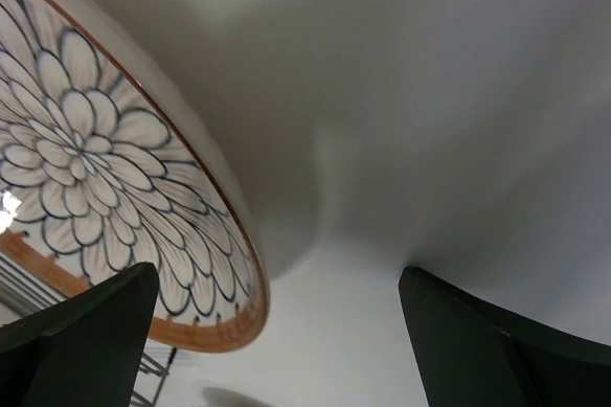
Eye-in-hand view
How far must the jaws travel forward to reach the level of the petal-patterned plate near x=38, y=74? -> around 5.9 centimeters
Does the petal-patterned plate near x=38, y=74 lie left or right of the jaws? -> left
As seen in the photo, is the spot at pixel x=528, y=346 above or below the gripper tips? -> below
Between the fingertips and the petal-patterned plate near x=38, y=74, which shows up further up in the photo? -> the petal-patterned plate near x=38, y=74
